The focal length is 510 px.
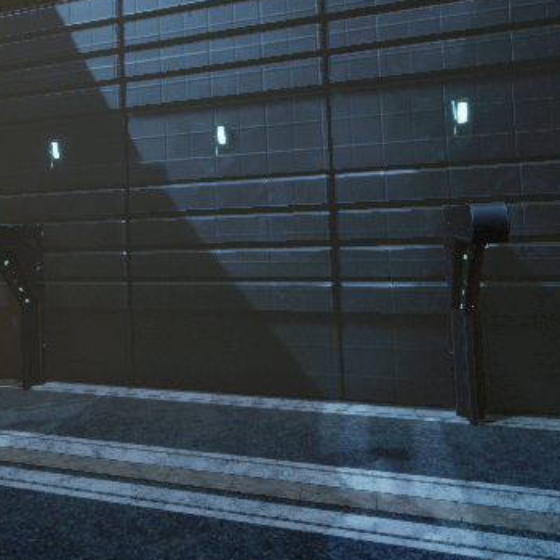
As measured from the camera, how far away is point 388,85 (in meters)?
13.3

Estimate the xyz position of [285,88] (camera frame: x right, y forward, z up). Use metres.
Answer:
(0.13, 13.47, 5.22)

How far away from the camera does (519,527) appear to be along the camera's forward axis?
9110mm

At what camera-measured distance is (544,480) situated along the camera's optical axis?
419 inches

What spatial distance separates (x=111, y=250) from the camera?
15.1 meters

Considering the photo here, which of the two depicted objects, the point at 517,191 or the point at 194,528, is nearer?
the point at 194,528

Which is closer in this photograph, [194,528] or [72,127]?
[194,528]

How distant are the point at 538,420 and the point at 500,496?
13.6 feet

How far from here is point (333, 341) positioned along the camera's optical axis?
14331 mm

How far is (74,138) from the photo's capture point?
48.6 feet

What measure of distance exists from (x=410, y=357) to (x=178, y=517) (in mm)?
7367

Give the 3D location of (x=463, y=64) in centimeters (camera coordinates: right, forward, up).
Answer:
(442, 1276, 534)

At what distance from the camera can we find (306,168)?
13861 millimetres

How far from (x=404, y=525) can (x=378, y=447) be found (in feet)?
9.09

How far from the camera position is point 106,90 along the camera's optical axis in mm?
14255

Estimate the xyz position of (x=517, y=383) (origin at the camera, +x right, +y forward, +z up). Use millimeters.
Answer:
(5442, 13763, -2264)

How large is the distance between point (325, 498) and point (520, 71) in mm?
10554

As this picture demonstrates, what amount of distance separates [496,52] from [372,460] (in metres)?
9.72

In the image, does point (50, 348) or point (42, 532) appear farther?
point (50, 348)

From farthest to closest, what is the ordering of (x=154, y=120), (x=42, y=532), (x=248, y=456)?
(x=154, y=120) → (x=248, y=456) → (x=42, y=532)

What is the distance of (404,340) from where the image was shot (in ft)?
46.1

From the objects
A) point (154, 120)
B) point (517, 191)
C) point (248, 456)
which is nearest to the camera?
point (248, 456)

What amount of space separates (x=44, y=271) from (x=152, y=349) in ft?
14.0
